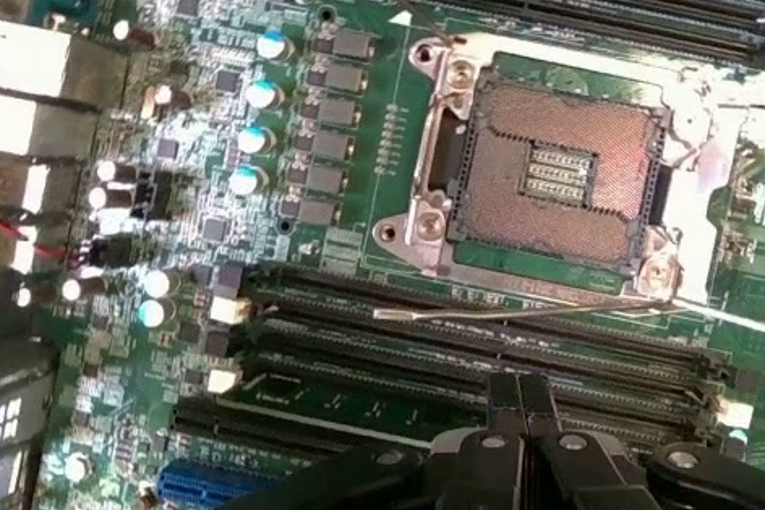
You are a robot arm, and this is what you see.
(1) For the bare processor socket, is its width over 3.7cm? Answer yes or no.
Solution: yes
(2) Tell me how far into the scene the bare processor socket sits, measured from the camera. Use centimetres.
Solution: Somewhere near 19.4cm.
